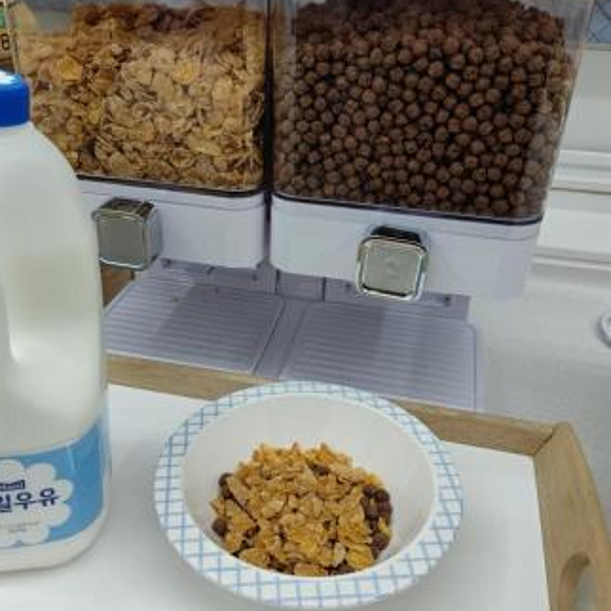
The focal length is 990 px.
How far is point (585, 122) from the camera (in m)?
0.77
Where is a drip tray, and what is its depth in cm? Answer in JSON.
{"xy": [298, 336], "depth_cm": 66.4}
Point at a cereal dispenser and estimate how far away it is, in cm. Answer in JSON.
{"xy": [308, 126], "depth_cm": 53.7}
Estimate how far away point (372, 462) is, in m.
0.52
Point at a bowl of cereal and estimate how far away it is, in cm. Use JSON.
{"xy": [308, 496], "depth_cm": 49.2}
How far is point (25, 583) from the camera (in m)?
0.46
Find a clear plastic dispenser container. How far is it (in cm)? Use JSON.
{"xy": [152, 63], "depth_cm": 53.7}
